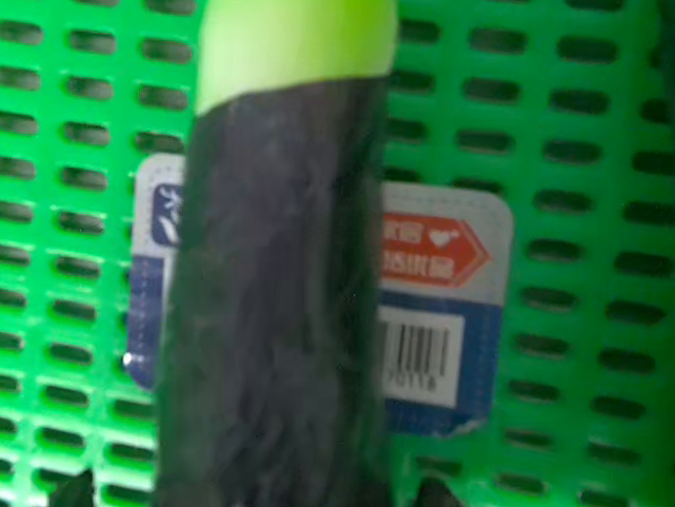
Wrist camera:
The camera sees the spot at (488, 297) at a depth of 11 cm.
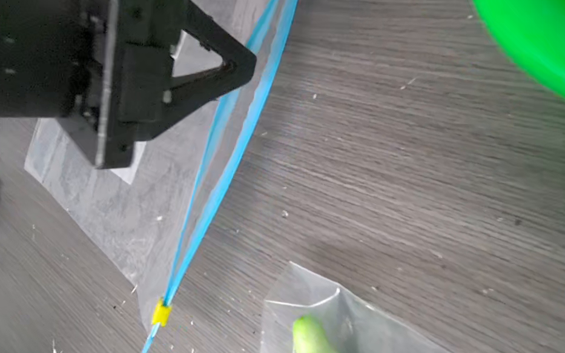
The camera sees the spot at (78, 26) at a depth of 15 cm.
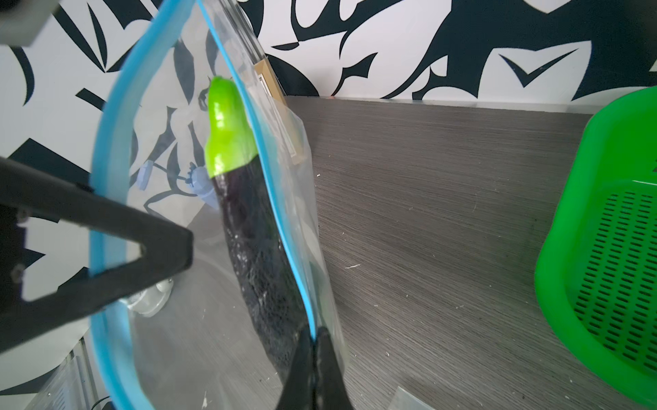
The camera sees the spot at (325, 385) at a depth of 7 cm.
